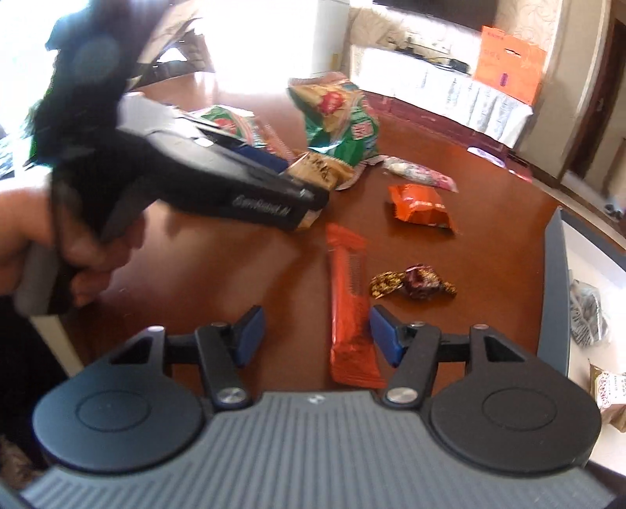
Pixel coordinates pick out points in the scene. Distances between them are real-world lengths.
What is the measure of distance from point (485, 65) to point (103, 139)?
6.165ft

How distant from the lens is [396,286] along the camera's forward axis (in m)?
0.20

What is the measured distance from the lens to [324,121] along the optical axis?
272mm

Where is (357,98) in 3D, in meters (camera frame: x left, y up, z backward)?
(-0.041, 0.146, -0.276)

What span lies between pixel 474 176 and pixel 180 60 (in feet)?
4.38

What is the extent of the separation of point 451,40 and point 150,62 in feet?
6.34

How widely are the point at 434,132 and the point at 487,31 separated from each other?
79.4 cm

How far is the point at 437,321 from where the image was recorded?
188mm

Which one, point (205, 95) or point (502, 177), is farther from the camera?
point (205, 95)

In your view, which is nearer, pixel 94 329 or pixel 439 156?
pixel 94 329

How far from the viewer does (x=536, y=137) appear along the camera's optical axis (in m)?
1.56

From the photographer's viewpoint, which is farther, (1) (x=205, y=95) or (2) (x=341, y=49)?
(2) (x=341, y=49)

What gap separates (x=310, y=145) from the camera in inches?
11.92

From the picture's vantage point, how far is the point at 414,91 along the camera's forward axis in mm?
1610

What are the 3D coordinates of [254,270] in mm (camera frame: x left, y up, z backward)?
(46, -22, -205)

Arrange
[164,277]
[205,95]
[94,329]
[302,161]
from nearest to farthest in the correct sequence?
1. [94,329]
2. [164,277]
3. [302,161]
4. [205,95]

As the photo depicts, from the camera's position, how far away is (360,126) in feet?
0.90

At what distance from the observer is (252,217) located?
5.29 inches

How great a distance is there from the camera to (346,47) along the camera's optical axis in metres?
1.98

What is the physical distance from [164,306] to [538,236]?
401 millimetres

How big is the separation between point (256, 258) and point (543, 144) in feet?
7.42

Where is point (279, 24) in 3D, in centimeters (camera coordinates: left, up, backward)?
(25.3, 143.3, -154.0)

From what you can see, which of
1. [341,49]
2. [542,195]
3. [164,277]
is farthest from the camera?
[341,49]
